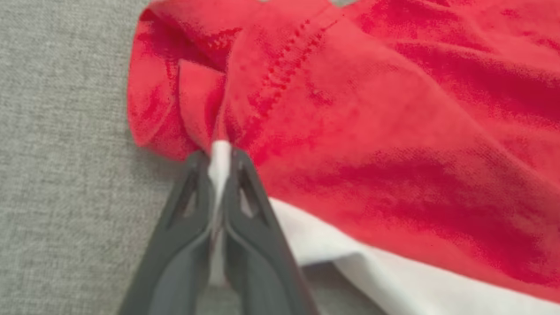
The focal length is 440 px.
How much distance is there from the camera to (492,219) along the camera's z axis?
0.12 metres

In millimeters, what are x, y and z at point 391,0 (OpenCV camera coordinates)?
(41, -58, 165)

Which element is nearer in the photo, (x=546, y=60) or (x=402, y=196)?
(x=402, y=196)

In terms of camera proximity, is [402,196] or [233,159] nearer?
[233,159]

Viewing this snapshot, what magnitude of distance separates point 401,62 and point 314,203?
4.4 centimetres

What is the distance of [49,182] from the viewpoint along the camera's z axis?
4.06 inches

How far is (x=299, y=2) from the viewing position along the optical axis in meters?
0.13

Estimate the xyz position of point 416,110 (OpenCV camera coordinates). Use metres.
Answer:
(0.035, -0.013, 0.118)

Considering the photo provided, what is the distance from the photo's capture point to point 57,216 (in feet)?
0.33

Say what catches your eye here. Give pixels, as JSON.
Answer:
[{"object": "garment", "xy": [478, 126]}]

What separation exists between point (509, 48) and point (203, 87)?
0.12 m

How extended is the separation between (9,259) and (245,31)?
8.4 cm

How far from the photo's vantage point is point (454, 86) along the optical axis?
0.490 feet

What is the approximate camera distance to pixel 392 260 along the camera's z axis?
0.375ft

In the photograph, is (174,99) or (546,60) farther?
(546,60)

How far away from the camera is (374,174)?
0.383 feet

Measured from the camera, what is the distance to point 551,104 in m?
0.15
